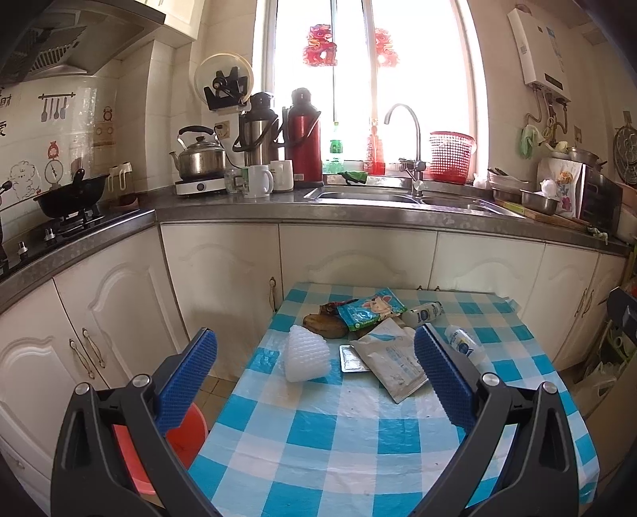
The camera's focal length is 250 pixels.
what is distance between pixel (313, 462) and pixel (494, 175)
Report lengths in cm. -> About 114.5 cm apart.
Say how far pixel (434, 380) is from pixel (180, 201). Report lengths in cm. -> The distance is about 86.7 cm.
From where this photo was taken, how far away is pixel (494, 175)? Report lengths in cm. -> It's 79.9 cm away.
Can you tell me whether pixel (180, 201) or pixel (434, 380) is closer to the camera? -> Pixel (434, 380) is closer to the camera.
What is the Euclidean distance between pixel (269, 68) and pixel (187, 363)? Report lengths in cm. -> 139.1 cm
